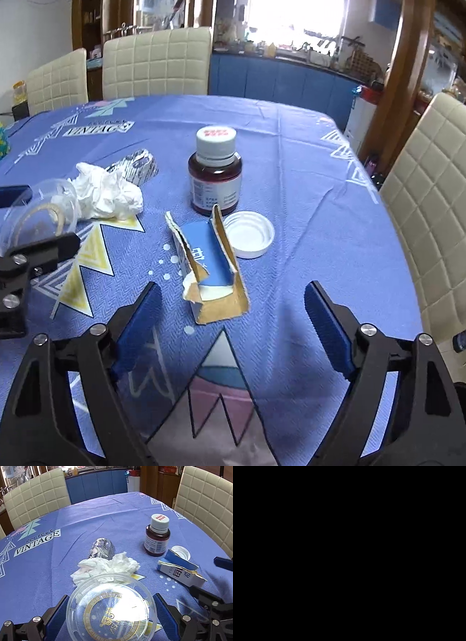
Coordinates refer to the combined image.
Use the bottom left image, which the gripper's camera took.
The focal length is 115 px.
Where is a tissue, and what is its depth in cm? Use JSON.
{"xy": [106, 567], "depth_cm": 15.7}
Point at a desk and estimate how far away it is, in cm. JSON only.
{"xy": [40, 571], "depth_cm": 20.9}
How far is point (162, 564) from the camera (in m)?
0.17
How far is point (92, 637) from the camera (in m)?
0.10
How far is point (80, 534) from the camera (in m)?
0.28
